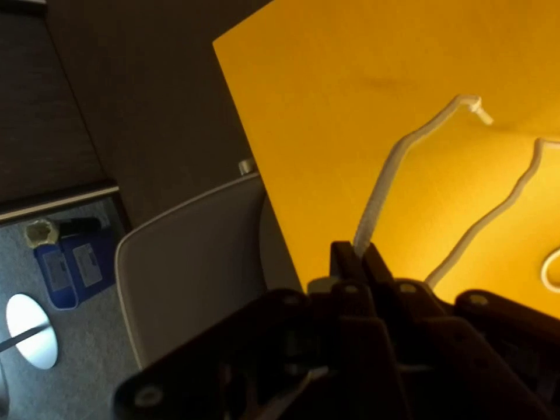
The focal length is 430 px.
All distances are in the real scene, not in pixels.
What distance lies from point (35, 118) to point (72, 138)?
17.8cm

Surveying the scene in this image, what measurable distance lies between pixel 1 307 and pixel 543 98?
3321 mm

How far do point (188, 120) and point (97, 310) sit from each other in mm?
1216

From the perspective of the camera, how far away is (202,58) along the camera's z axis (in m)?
1.732

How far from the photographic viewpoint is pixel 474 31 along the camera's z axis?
457 mm

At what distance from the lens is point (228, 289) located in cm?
70.2

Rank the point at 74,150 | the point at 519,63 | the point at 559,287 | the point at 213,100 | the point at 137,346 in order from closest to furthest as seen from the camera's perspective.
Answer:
the point at 519,63 < the point at 559,287 < the point at 137,346 < the point at 213,100 < the point at 74,150

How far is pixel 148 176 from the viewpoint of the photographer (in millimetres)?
2064

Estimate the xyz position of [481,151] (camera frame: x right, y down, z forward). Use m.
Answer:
(0.227, -0.066, 0.484)

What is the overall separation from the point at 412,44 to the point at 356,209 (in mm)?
212

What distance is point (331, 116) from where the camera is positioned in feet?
1.835

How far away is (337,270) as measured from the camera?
0.149 meters

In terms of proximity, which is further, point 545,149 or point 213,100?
point 213,100

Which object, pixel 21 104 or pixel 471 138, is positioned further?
pixel 21 104

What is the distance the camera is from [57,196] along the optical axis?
73.46 inches

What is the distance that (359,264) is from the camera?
15.1cm

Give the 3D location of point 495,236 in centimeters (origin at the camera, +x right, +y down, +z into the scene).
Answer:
(25.1, 3.1, 50.1)
